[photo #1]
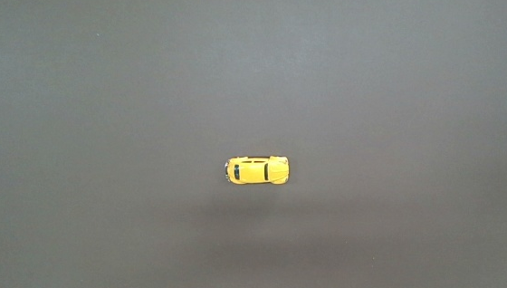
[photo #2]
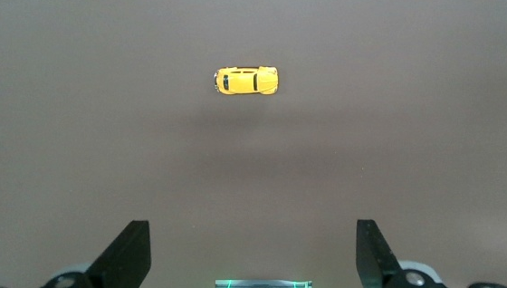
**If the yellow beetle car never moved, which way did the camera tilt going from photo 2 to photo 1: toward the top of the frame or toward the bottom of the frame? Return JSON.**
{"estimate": "toward the top of the frame"}

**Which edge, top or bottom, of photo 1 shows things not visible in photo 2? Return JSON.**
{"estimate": "top"}

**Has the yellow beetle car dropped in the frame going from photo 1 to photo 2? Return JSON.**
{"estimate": "no"}

